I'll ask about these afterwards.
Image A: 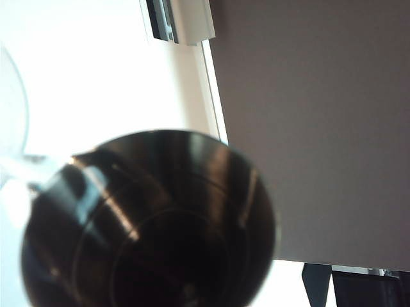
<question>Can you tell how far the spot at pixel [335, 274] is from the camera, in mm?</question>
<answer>1690mm.</answer>
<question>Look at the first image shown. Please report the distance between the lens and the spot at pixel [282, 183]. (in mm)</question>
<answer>505mm.</answer>
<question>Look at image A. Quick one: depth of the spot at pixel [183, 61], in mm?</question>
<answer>500mm.</answer>
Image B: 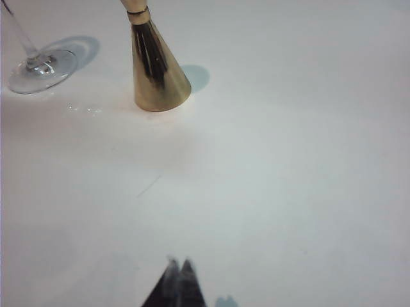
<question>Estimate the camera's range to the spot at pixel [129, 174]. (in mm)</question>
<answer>209mm.</answer>
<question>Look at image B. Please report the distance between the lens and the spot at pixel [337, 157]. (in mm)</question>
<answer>199mm.</answer>
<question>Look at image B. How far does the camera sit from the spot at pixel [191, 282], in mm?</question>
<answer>156mm.</answer>
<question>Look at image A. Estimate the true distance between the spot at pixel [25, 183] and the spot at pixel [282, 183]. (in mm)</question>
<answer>380mm.</answer>
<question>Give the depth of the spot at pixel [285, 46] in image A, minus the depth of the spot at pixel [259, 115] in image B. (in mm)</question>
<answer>222mm.</answer>
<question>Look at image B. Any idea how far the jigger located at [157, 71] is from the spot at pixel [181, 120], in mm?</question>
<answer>44mm.</answer>
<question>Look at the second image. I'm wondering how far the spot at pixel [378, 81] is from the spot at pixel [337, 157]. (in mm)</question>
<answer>92mm.</answer>
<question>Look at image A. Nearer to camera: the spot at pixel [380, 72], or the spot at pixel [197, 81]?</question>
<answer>The spot at pixel [380, 72].</answer>
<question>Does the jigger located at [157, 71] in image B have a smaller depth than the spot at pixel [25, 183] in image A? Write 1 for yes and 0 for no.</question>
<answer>1</answer>
